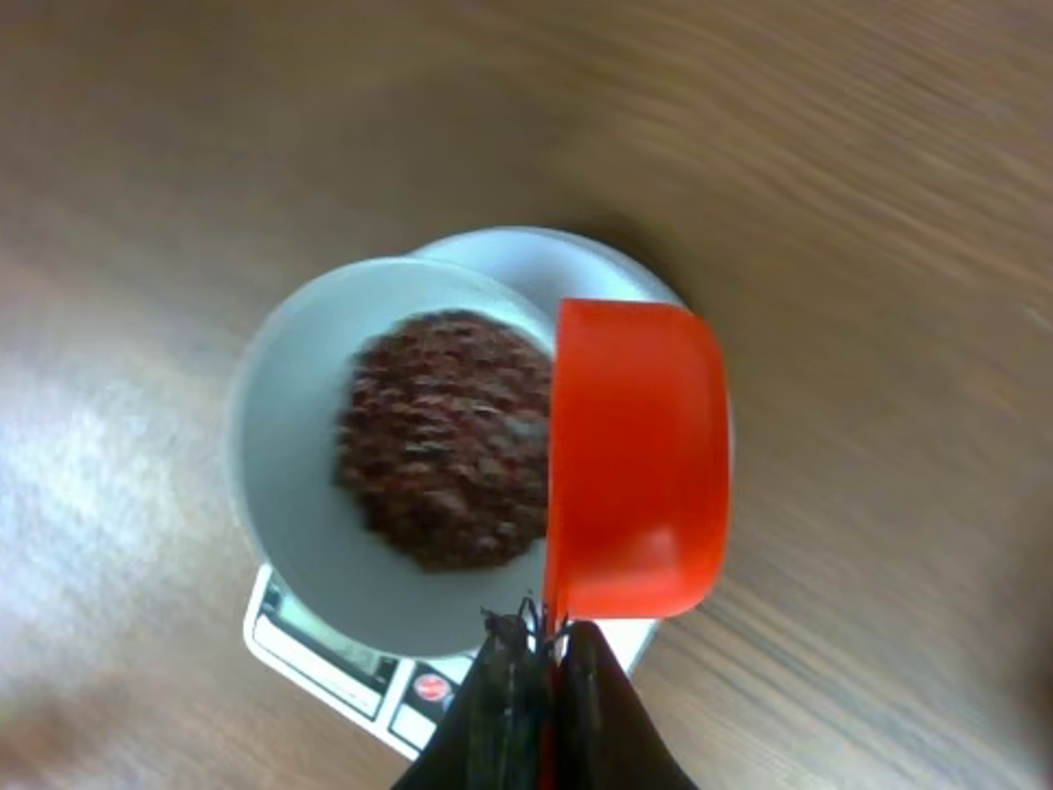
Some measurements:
**Give your best guess for how wide the orange-red scoop at x=635, y=459 is. A rough figure will do. Reply in plain English.**
1 in

**How long is the orange-red scoop at x=635, y=459 in reality? A rough figure will do. Reply in plain English.**
I'd guess 2 in.

**farther from camera: the bowl at x=290, y=448 or the orange-red scoop at x=635, y=459? Reply in plain English.**
Farther: the bowl

